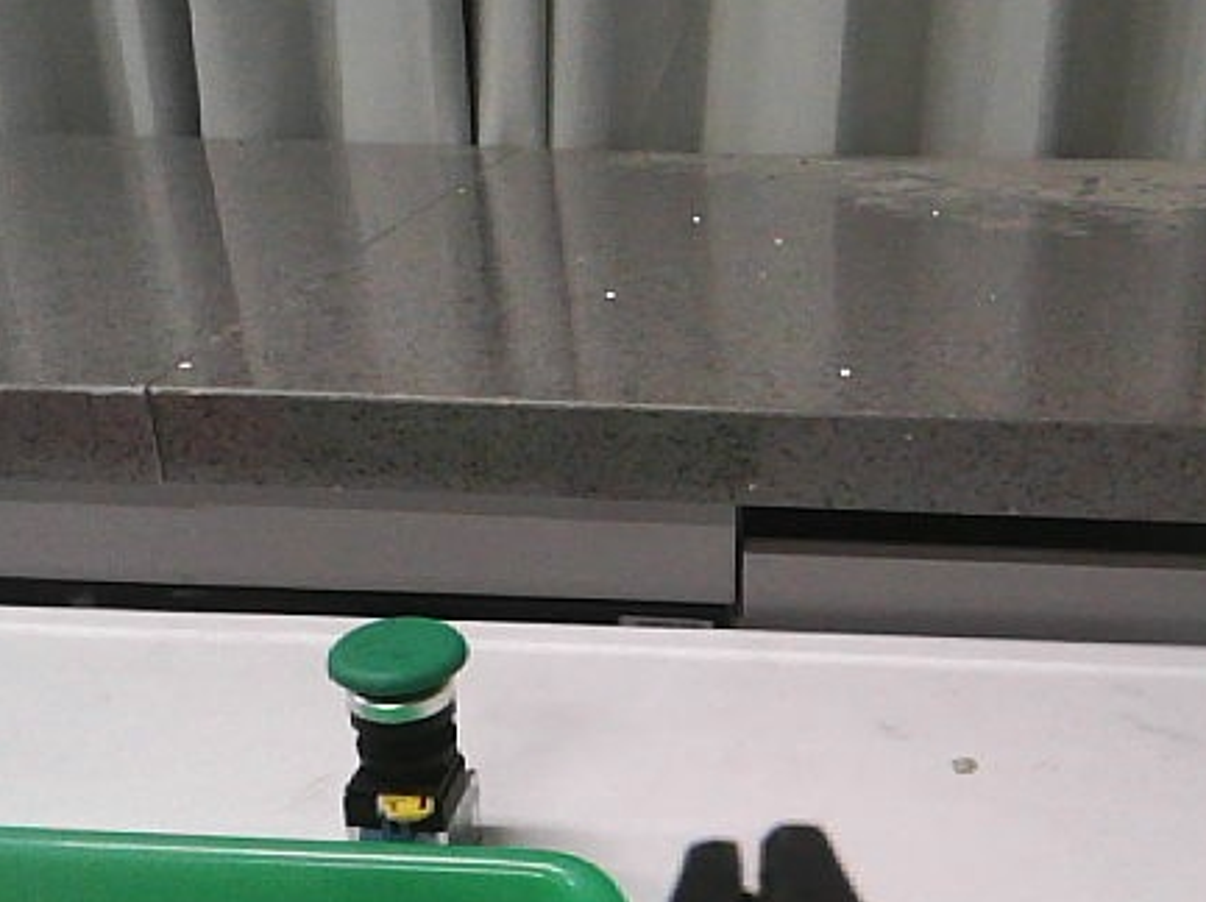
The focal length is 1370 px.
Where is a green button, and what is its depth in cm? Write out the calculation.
Location: (391, 658)
Edge pixels: (330, 657), (466, 657)
Span in pixels = 466 - 330 = 136 px
True span: about 3.7 cm
Distance = focal length * true span / span in pixels = 1370 * 3.7 / 136 = 37.3 cm
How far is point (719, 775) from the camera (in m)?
0.465
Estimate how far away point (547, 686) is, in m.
0.517
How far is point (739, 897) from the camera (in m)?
0.099
